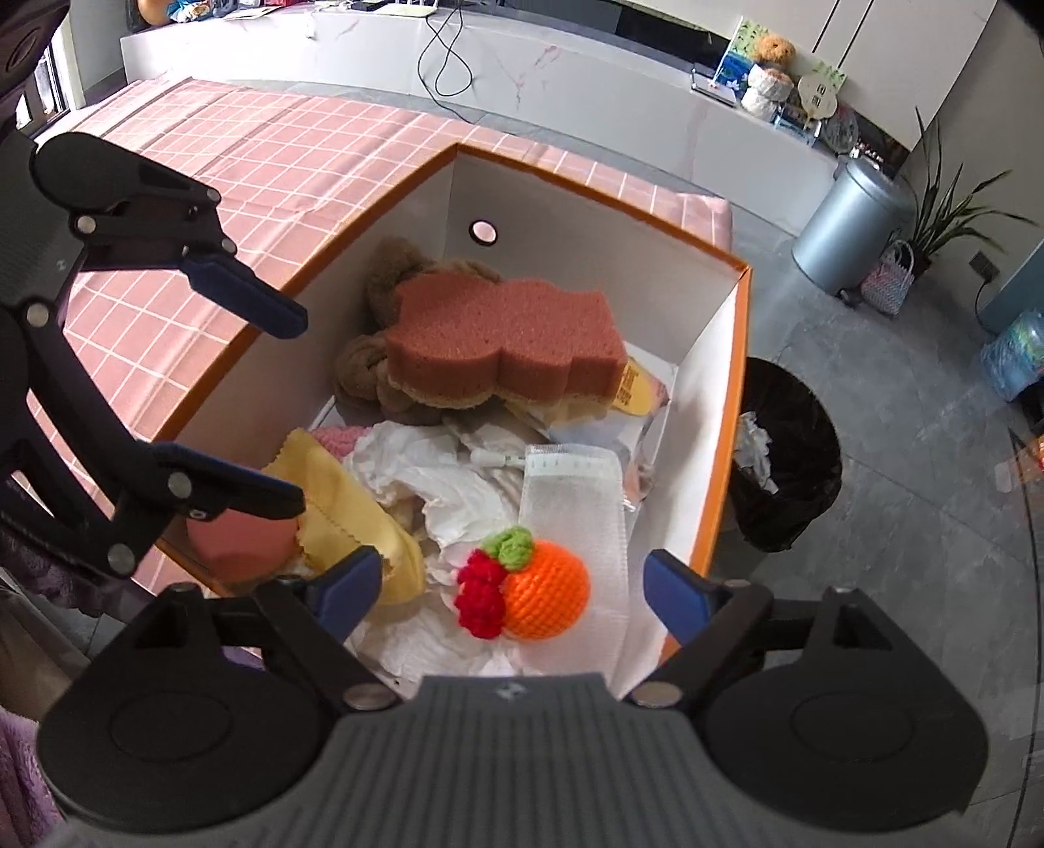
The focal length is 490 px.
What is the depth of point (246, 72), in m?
1.336
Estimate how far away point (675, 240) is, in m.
0.283
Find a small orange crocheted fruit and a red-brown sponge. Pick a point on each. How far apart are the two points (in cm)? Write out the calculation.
Small orange crocheted fruit: pixel (545, 596), depth ≈ 19.3 cm
Red-brown sponge: pixel (465, 340), depth ≈ 22.7 cm
Difference in the image plane ≈ 11.7 cm
Depth difference = 22.7 - 19.3 = 3.4 cm
Distance = sqrt(difference in the image plane^2 + depth difference^2) = sqrt(11.7^2 + 3.4^2) = 12.2 cm
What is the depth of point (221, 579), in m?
0.165
